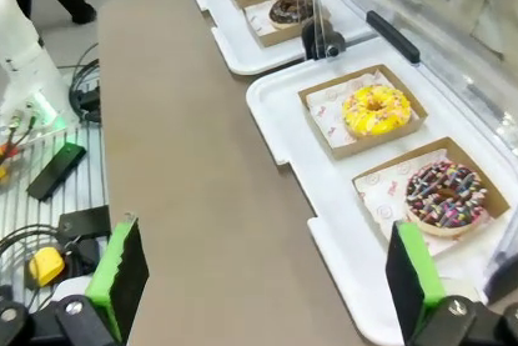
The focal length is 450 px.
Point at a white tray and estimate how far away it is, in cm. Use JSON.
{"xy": [353, 254], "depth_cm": 47.0}
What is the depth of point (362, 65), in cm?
68.7
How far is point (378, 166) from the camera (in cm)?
52.4
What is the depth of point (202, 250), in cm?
53.0
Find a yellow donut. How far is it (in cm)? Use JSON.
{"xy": [376, 110], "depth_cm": 59.3}
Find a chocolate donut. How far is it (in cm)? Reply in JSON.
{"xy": [446, 194], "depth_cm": 46.1}
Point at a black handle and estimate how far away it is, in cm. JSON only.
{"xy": [376, 21], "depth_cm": 45.8}
